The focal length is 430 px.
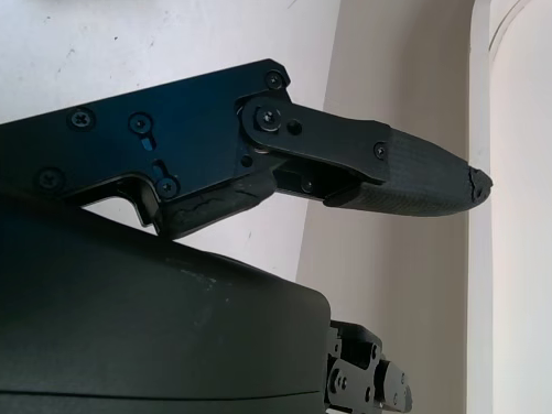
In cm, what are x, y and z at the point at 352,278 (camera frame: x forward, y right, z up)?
(79.9, 14.0, -13.0)

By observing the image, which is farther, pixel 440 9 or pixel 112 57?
pixel 440 9

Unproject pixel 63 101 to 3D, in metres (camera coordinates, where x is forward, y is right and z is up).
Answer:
(0.259, -0.126, 0.063)

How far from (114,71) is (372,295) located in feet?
2.02

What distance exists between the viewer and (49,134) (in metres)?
0.07

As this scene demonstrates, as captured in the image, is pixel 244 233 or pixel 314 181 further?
pixel 244 233

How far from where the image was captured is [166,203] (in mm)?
81

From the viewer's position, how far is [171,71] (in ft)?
1.13

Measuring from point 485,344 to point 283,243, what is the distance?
0.31m

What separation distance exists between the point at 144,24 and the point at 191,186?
10.75 inches

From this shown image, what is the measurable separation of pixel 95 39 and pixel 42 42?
3.9 cm

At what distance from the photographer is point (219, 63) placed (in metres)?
0.41

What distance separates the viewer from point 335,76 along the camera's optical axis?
0.91 m

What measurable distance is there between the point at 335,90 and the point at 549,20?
0.43 m

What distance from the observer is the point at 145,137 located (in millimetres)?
80

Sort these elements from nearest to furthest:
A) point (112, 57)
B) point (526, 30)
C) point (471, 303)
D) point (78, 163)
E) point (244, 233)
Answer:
1. point (78, 163)
2. point (112, 57)
3. point (244, 233)
4. point (471, 303)
5. point (526, 30)

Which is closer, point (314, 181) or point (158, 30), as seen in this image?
point (314, 181)

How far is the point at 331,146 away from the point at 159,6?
28.5 cm

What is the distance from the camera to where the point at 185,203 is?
0.08m

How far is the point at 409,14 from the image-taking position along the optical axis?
2.912ft

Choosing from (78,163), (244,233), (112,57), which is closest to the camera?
(78,163)

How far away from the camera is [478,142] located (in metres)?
0.66

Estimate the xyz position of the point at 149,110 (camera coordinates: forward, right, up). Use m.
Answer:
(0.081, -0.023, 0.018)
